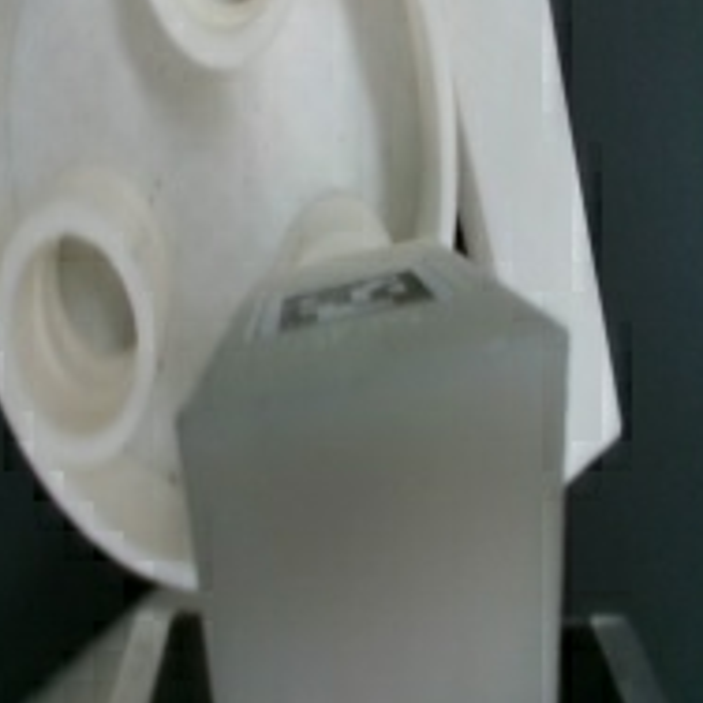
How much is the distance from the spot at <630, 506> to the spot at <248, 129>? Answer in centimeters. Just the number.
13.1
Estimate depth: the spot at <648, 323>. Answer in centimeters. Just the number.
17.2
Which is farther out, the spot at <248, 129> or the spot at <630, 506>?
spot at <630, 506>
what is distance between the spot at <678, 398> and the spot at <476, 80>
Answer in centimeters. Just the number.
9.8
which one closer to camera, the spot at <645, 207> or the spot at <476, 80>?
spot at <476, 80>
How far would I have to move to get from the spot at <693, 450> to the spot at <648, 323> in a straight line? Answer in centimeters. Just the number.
3.0
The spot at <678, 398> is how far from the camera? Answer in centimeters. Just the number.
17.8
